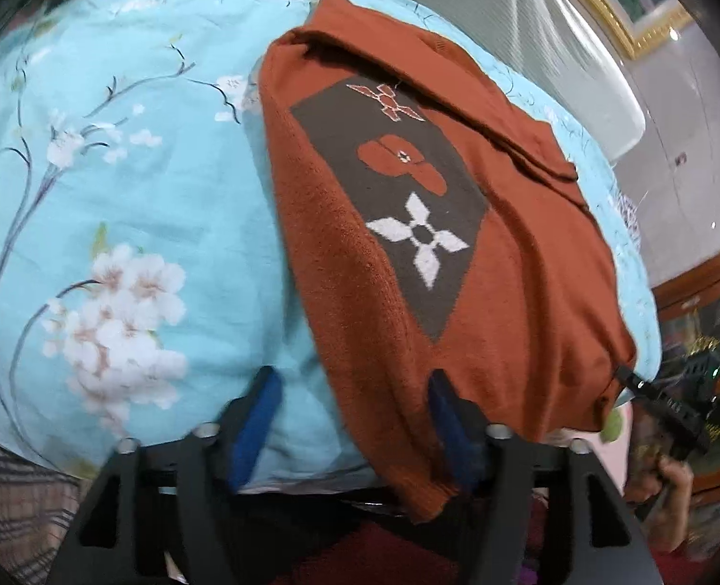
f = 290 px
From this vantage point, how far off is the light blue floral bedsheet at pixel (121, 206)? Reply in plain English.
The distance from the camera to the light blue floral bedsheet at pixel (121, 206) is 0.115 m.
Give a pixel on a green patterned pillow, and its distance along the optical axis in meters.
The camera can't see the green patterned pillow from here.
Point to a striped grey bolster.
I can't see the striped grey bolster here.
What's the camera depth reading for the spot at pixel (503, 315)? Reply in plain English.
Looking through the camera, the spot at pixel (503, 315) is about 0.197 m away.
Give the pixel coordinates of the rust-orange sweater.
(517, 282)
